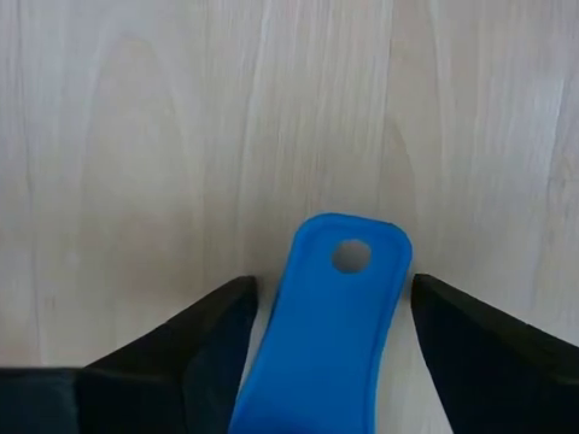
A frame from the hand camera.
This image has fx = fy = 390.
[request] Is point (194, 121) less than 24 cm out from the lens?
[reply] Yes
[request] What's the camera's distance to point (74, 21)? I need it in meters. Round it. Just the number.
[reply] 0.10
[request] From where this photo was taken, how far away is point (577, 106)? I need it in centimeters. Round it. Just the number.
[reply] 10
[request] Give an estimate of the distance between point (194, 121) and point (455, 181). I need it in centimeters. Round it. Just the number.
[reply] 7
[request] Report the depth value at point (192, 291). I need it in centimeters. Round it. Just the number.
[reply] 11
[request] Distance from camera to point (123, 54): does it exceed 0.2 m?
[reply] No
